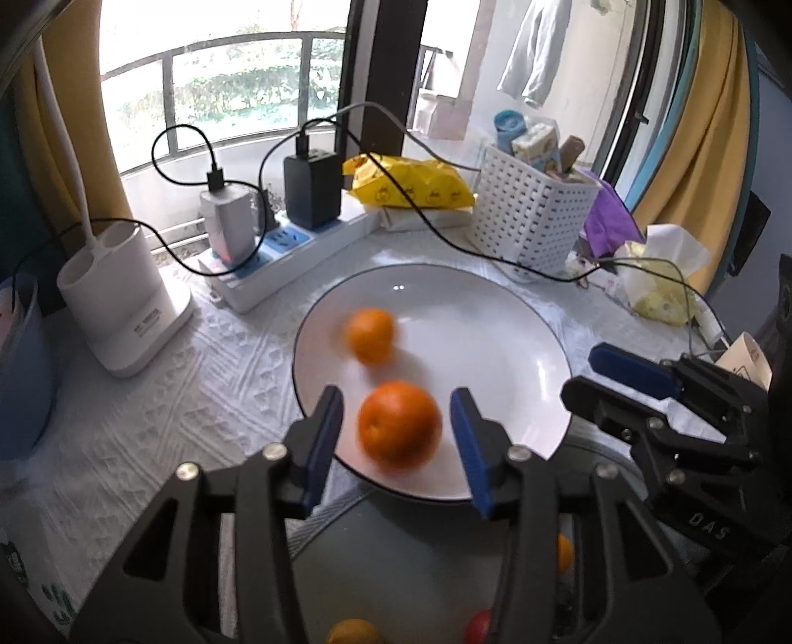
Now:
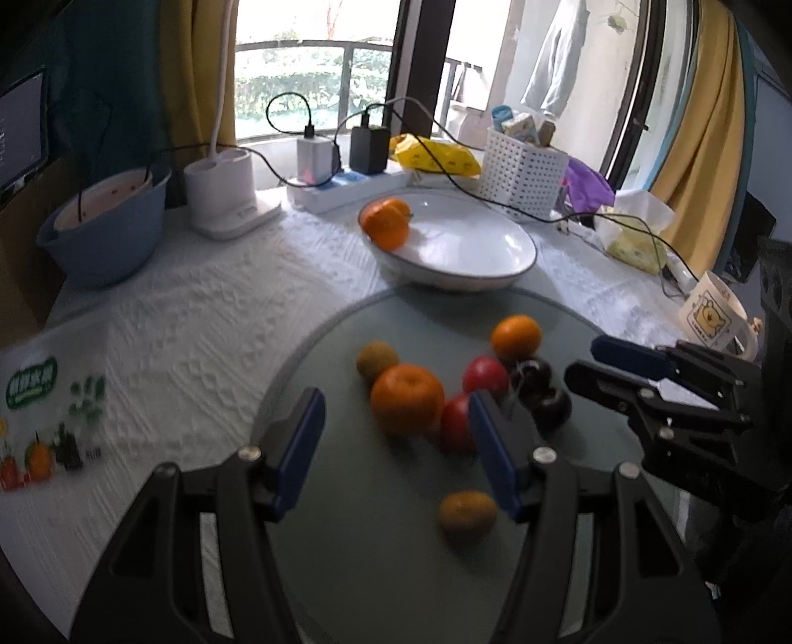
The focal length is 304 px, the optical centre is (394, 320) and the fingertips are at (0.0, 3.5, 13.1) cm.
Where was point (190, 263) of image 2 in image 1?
[93, 426]
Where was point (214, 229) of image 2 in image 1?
[108, 366]
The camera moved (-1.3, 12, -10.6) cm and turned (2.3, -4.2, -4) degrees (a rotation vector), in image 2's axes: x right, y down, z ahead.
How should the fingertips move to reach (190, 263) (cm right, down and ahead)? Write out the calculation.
In image 1: (93, 426)
Lens distortion: too large to triangulate
Estimated depth ≈ 24.1 cm
Right of the camera ≈ -19.6 cm
Down from the camera ≈ -5.5 cm
Offset = (right, down, depth) - fingertips = (-19.6, -5.5, 24.1) - (0.0, 3.5, 13.1) = (-19.6, -9.0, 11.0) cm
If I closed now, would that point be between the fingertips? no
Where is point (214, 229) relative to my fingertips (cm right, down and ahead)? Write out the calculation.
In image 1: (108, 366)
Lens distortion: too large to triangulate
Estimated depth ≈ 26.8 cm
Right of the camera ≈ -18.9 cm
Down from the camera ≈ -9.5 cm
Offset = (right, down, depth) - fingertips = (-18.9, -9.5, 26.8) - (0.0, 3.5, 13.1) = (-18.9, -13.0, 13.7) cm
If I closed now, would that point be between the fingertips? no
